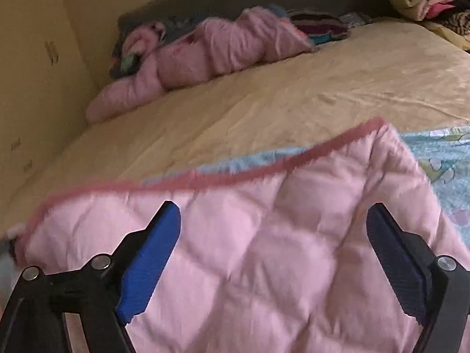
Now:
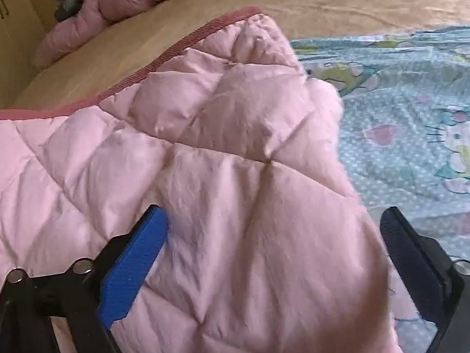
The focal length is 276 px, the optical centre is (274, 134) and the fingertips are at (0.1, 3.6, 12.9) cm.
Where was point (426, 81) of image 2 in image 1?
out of view
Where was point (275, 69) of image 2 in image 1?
[411, 181]
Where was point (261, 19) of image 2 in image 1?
[387, 131]
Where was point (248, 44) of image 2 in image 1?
[383, 155]
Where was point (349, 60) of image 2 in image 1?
[428, 155]
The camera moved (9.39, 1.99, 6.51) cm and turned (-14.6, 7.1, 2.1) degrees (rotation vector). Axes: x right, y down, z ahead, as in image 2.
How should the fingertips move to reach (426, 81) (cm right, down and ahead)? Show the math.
In image 1: out of view, so can't triangulate
Depth by eye ≈ 27.8 cm
Right of the camera ≈ 17.5 cm
Down from the camera ≈ -6.2 cm
From the fingertips = (right, down, depth) − fingertips = (17.5, -6.2, 27.8) − (0.1, 3.6, 12.9) = (17.4, -9.8, 14.9) cm
Between the fingers? no
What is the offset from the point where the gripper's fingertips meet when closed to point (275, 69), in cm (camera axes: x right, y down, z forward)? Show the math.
In image 1: (411, 181)
Lens distortion: too large to triangulate
Depth by eye ≈ 16.3 cm
Right of the camera = (x − centre x) × depth ÷ focal length = (275 − 274) × 16.3 ÷ 276 = 0.1 cm
Down from the camera = (y − centre y) × depth ÷ focal length = (69 − 134) × 16.3 ÷ 276 = -3.8 cm
From the fingertips = (right, down, depth) − fingertips = (0.1, -3.8, 16.3) − (0.1, 3.6, 12.9) = (0.0, -7.4, 3.4) cm
Between the fingers? no
